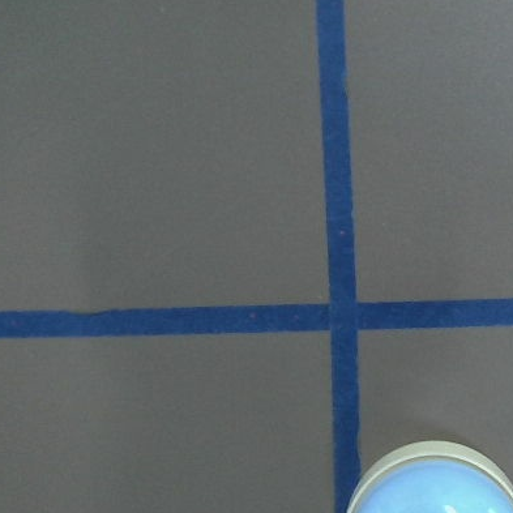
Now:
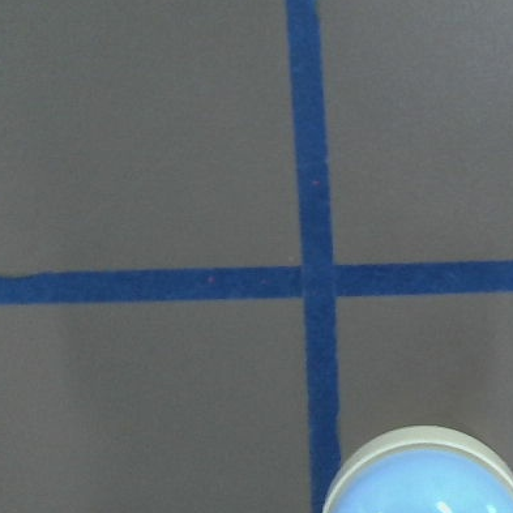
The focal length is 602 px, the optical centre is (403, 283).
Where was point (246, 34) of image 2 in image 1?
[283, 108]
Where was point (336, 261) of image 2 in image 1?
[358, 299]
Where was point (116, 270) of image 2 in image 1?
[172, 307]
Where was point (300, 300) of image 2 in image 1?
[328, 333]
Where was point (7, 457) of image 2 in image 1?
[77, 466]
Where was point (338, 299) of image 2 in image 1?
[360, 332]
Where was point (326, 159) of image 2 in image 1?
[351, 213]
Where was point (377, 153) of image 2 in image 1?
[394, 207]
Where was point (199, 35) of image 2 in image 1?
[243, 109]
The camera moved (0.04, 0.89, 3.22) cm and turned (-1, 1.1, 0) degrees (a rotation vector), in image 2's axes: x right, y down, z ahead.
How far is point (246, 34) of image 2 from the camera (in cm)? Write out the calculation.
Match in image 1: (283, 108)
Lens distortion: small
With the camera's turn undone = (283, 108) rotated by (1, -1.1, 0) degrees = (270, 96)
Parallax in y = 96 − 34 = 62 px
Pixels from centre = 96 − 283 = -187 px
Depth = (focal length × move down − pixels from centre × move ahead) / parallax = (602 × 0.89 − (-187) × 3.22) / 62 = (535.78 − (-602.14)) / 62 = 1137.92 / 62 = 18.4 cm
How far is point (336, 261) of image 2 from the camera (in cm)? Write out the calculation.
Match in image 1: (358, 299)
Lens distortion: small
With the camera's turn undone = (358, 299) rotated by (1, -1.1, 0) degrees = (346, 289)
Parallax in y = 289 − 261 = 28 px
Pixels from centre = 289 − 283 = 6 px
Depth = (focal length × move down − pixels from centre × move ahead) / parallax = (602 × 0.89 − 6 × 3.22) / 28 = (535.78 − 19.32) / 28 = 516.46 / 28 = 18.4 cm
